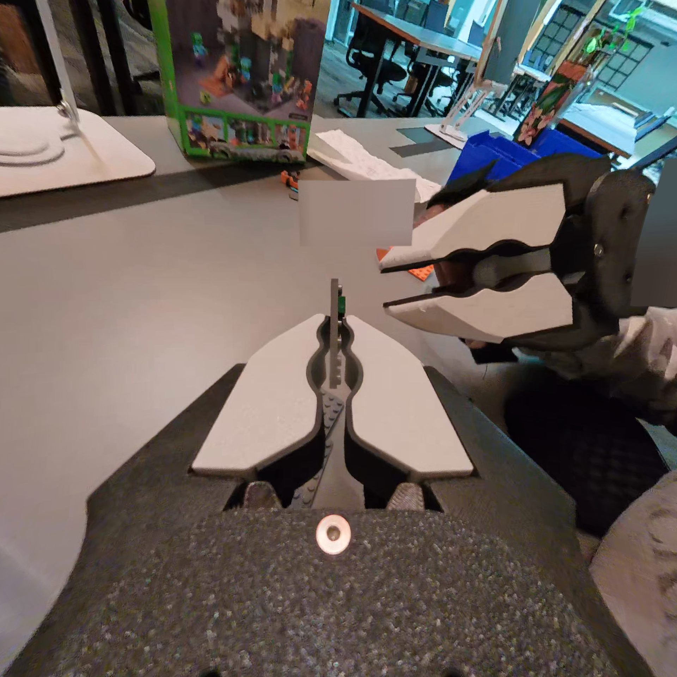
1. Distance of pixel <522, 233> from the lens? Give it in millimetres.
128
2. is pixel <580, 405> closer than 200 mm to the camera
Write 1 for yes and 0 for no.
0
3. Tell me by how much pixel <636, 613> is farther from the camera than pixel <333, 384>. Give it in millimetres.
38
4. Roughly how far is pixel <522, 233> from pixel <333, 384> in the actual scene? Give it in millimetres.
109
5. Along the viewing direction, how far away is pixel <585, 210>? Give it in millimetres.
135
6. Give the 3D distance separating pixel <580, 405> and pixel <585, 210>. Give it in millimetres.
256
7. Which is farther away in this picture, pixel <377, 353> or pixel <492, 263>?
pixel <492, 263>
